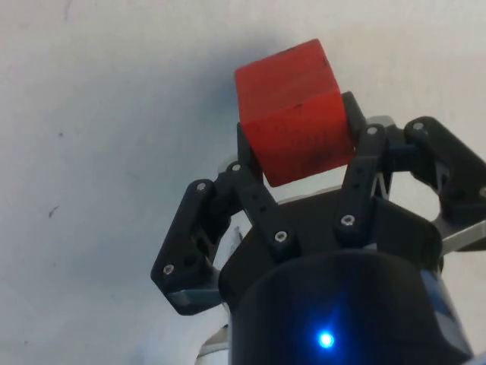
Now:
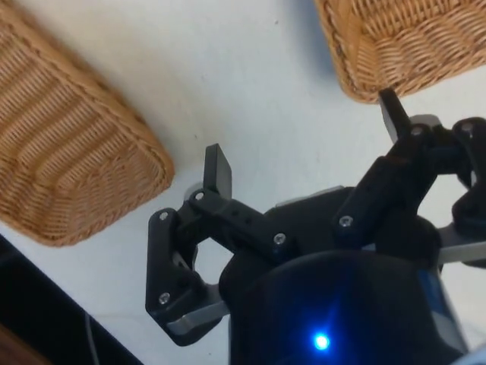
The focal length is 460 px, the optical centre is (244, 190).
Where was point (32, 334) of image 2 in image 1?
out of view
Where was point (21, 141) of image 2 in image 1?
out of view
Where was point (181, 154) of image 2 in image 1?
out of view
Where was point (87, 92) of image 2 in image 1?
out of view
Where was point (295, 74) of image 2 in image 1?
out of view
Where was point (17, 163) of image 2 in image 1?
out of view
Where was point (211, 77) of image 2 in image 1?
out of view
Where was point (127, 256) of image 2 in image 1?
out of view
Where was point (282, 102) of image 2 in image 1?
out of view
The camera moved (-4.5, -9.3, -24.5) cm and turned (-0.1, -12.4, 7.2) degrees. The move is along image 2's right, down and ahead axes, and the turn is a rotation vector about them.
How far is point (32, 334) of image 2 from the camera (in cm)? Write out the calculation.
Match in image 1: out of view, so can't triangulate
Depth ~ 97.7 cm
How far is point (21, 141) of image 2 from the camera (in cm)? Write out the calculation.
Match in image 1: out of view, so can't triangulate
Depth ~ 47.8 cm
